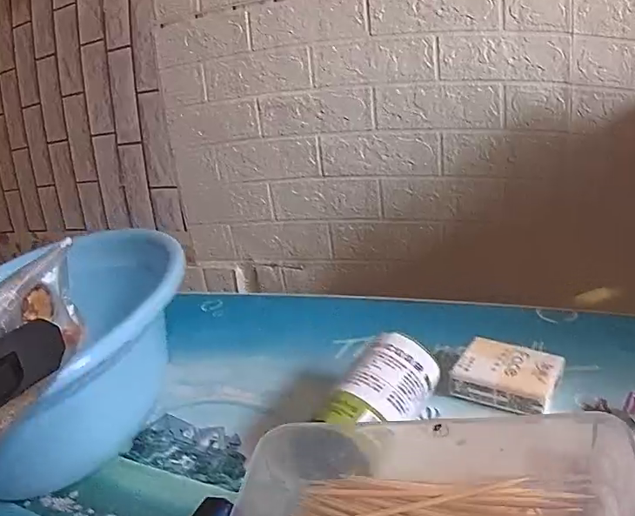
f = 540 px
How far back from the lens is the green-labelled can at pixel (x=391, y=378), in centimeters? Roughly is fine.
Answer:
Roughly 28 centimeters from the viewpoint.
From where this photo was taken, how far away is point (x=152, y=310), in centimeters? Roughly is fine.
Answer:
Its depth is about 28 centimeters.
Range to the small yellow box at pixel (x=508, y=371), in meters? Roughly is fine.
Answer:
Maybe 0.31 meters.
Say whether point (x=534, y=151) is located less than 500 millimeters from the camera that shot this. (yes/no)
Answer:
no
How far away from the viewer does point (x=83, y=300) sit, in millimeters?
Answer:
Approximately 434 millimeters.
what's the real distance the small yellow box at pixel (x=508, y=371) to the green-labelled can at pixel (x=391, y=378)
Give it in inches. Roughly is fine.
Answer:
Roughly 3 inches.
